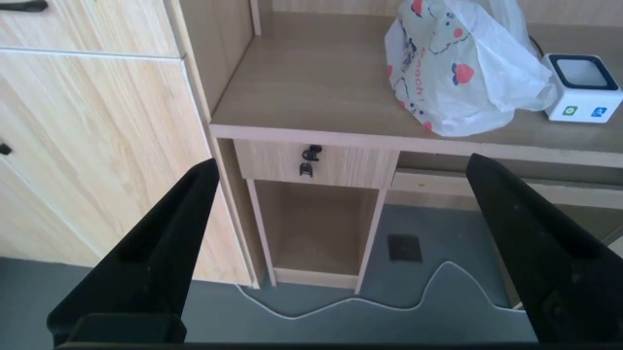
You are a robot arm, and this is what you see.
Question: Find the depth of the bag @ (458, 68). Give it in inches. Digits only.
Answer: 16.2

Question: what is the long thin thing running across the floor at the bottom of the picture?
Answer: a white cord

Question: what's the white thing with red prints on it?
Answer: a plastic bag

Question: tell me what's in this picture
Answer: a robot's dark gripper fingers are in front of a wooden desk with a plastic bag and a small white device on top, with a cabinet to the left and a cord on the grey floor.

